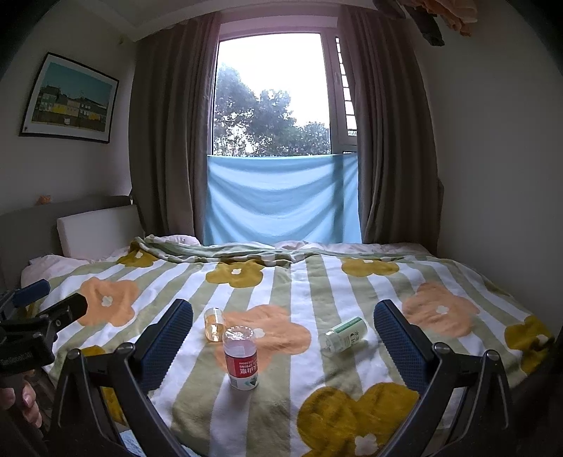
**Question:** Which is closer to where the photo was taken from, point [407, 172] or point [392, 339]?
**Answer:** Point [392, 339]

**Question:** Could you estimate how far point [184, 236] is from the camera? Use cm.
**Answer:** Approximately 111.9 cm

**Question:** How far does point [407, 336] sit from point [379, 240]? Use cm.
**Answer:** Approximately 129.7 cm

**Question:** distance camera point [303, 348]
Use cm.
**Answer:** Approximately 46.5 cm

**Question:** Okay, point [378, 190] versus point [407, 336]: which one's closer to the camera?
**Answer:** Point [407, 336]

**Question:** Compute the norm of the vector from point [378, 190] to point [184, 236]. Use cm.
**Answer:** Approximately 113.7 cm

**Question:** Find the distance between point [379, 240] and the camera. Use cm.
**Answer:** Approximately 124.8 cm

